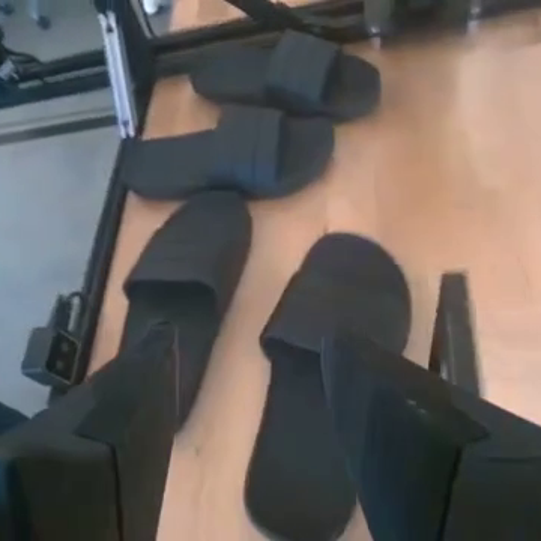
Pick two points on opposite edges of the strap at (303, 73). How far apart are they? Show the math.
Real size ≈ 7.0 cm
Opposite edges: (270, 63), (326, 80)
Apparent size = √((326 − 270)² + (80 − 63)²) = 59 px
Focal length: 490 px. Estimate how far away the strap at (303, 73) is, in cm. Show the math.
Depth = focal length × real size / apparent size = 490 × 7.0 / 59 = 58.1 cm
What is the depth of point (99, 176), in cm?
189.8
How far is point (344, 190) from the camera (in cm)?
50.6
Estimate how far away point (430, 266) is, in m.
0.44
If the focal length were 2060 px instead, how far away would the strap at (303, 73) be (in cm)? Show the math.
Depth = focal length × real size / apparent size = 2060 × 7.0 / 59 = 244.4 cm
